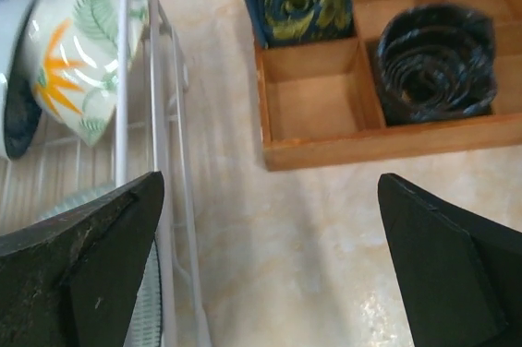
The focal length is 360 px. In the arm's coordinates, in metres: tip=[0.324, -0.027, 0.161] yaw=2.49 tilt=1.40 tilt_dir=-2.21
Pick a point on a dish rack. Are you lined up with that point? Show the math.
Dish rack: pixel (19, 200)
Spot straight below the gripper: (286, 254)
Gap right in the image ≈ -0.225 m
Gap up in the image ≈ 0.045 m
Image right, in the arm's axes = (cos(yaw), sin(yaw)) = (cos(2.49), sin(2.49)) = (-0.795, 0.606)
Image up, in the arm's axes = (-sin(yaw), cos(yaw)) = (-0.606, -0.795)
Move = gap right × image right + gap up × image up = -0.225 × (-0.795, 0.606) + 0.045 × (-0.606, -0.795) = (0.152, -0.172) m
Target = tip + move = (0.324, -0.027) + (0.152, -0.172) = (0.476, -0.199) m
Distance to move = √(0.152² + (-0.172)²) = 0.230 m
Lined up (within 0.02 m)? 0.230 ≥ 0.02, so no
